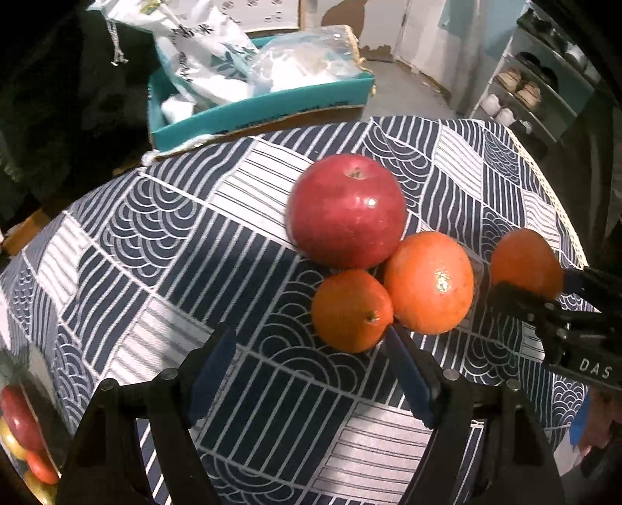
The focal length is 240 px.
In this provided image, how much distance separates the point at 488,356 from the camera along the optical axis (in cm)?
14.2

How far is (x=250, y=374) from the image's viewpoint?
0.417ft

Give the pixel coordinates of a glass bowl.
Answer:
[44,384]

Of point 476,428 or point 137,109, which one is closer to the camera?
point 476,428

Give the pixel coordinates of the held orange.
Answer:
(524, 264)

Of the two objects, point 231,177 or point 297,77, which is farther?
point 297,77

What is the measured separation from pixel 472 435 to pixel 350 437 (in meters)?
0.102

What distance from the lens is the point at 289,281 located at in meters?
0.151

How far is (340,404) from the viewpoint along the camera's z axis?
0.414ft

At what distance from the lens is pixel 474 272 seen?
0.168 metres

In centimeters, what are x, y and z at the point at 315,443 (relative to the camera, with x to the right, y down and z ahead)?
(0.3, 11.0, 11.4)

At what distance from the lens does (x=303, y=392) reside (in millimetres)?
127

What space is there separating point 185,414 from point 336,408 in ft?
0.322

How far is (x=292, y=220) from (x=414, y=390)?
10.6 centimetres

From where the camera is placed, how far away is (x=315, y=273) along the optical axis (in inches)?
6.07

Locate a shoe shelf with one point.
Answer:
(524, 93)

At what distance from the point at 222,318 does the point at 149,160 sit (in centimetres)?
26.9

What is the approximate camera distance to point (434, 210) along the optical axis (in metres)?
0.184

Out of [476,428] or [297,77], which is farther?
[297,77]

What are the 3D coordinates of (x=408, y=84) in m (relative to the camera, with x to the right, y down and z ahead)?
(0.584, -1.042, 1.024)

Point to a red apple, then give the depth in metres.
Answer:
(345, 209), 0.112 metres

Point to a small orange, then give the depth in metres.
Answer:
(352, 310), 0.112 metres
